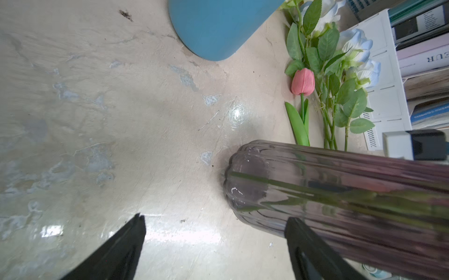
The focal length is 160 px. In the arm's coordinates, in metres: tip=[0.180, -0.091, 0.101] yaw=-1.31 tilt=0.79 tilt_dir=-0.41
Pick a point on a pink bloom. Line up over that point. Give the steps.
Pink bloom: pixel (302, 81)
Going straight down, the gripper lands at: (173, 194)
Gap right in the picture ~ 0.206 m
Gap up in the picture ~ 0.157 m
Picture right, in the arm's axes = (cos(yaw), sin(yaw)) = (cos(-1.31), sin(-1.31)) = (0.258, -0.966)
Picture up, in the arm's axes = (-sin(yaw), cos(yaw)) = (0.966, 0.258)
Move = gap right * picture right + gap up * picture up = 0.206 * (0.258, -0.966) + 0.157 * (0.966, 0.258) = (0.205, -0.158) m
Goal = tip + move = (0.180, -0.091) + (0.205, -0.158) = (0.385, -0.249) m
Length of the move = sqrt(0.205**2 + (-0.158)**2) = 0.259 m
Lined up before moving (within 0.02 m)? 0.259 >= 0.02, so no
